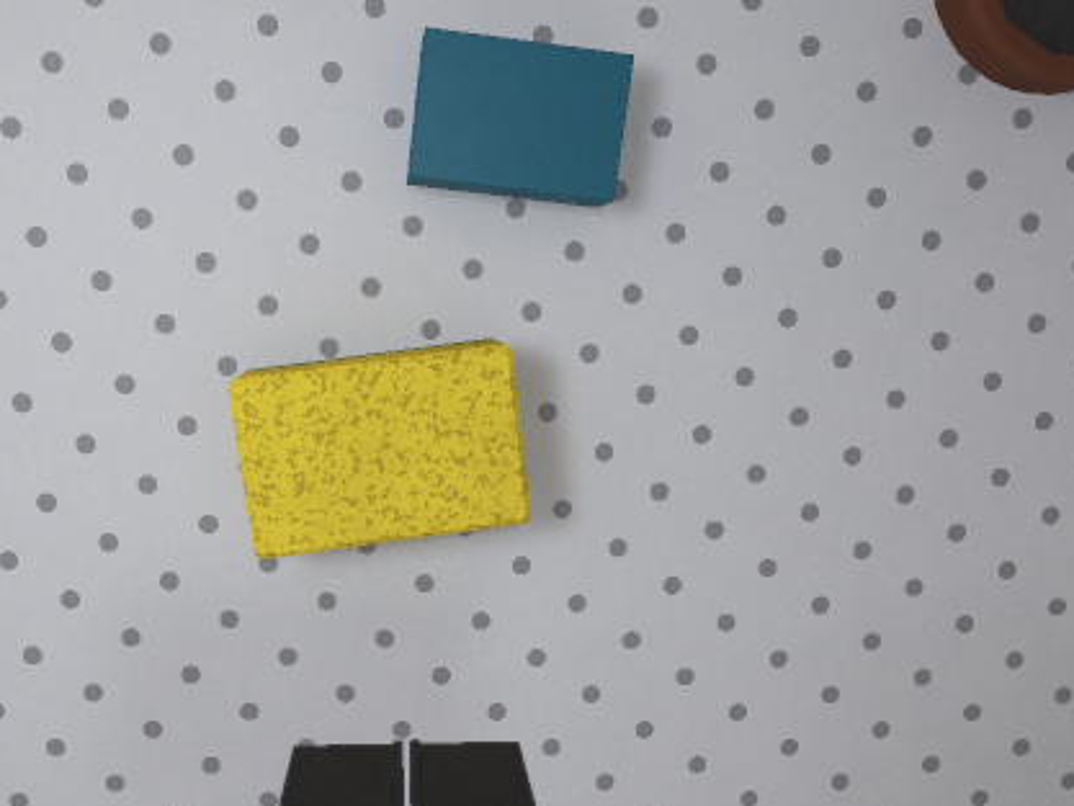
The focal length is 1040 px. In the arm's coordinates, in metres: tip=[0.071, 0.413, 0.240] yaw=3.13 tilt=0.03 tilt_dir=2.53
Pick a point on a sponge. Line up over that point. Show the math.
Sponge: at (379, 446)
Going straight down, the gripper lands at: (383, 455)
Error right in the picture ≈ -0.001 m
Error up in the picture ≈ 0.003 m
Picture right, in the arm's axes = (cos(yaw), sin(yaw)) = (cos(3.13), sin(3.13)) = (-1.000, 0.012)
Picture up, in the arm's axes = (-sin(yaw), cos(yaw)) = (-0.012, -1.000)
Move = error right · picture right + error up · picture up = -0.001 · (-1.000, 0.012) + 0.003 · (-0.012, -1.000) = (0.001, -0.003) m
Goal = tip + move = (0.071, 0.413) + (0.001, -0.003) = (0.072, 0.410) m
Distance to move = √(0.001² + (-0.003)²) = 0.003 m
Lined up to begin with (within 0.02 m)? 0.003 < 0.02, so yes
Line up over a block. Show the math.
Block: at (518, 119)
Going straight down, the gripper lands at: (383, 455)
Error right in the picture ≈ 0.045 m
Error up in the picture ≈ 0.108 m
Picture right, in the arm's axes = (cos(yaw), sin(yaw)) = (cos(3.13), sin(3.13)) = (-1.000, 0.012)
Picture up, in the arm's axes = (-sin(yaw), cos(yaw)) = (-0.012, -1.000)
Move = error right · picture right + error up · picture up = 0.045 · (-1.000, 0.012) + 0.108 · (-0.012, -1.000) = (-0.046, -0.107) m
Goal = tip + move = (0.071, 0.413) + (-0.046, -0.107) = (0.025, 0.306) m
Distance to move = √((-0.046)² + (-0.107)²) = 0.116 m
Lined up to begin with (within 0.02 m)? 0.116 ≥ 0.02, so no
